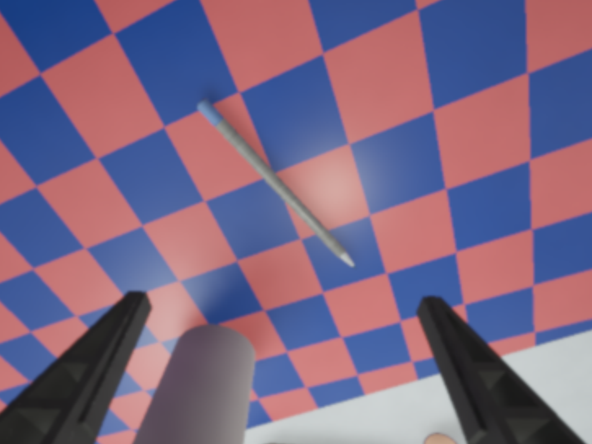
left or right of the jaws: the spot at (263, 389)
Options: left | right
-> left
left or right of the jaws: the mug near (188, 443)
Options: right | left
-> left
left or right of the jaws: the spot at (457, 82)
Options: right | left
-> right
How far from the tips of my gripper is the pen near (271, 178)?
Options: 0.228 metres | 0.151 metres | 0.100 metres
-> 0.100 metres
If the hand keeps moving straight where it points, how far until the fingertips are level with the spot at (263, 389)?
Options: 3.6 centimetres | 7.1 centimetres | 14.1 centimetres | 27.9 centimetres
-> 7.1 centimetres
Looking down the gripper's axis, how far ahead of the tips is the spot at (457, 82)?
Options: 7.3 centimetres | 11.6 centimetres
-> 11.6 centimetres
